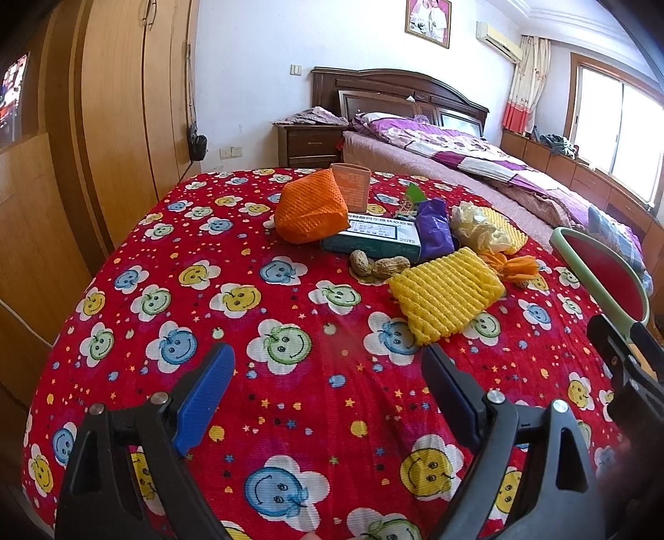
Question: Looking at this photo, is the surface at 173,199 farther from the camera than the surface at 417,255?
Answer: yep

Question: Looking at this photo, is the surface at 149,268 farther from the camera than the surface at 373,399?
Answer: yep

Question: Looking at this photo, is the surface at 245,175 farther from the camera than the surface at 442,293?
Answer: yep

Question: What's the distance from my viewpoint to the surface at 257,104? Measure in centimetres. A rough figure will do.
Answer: The depth is 156 cm.

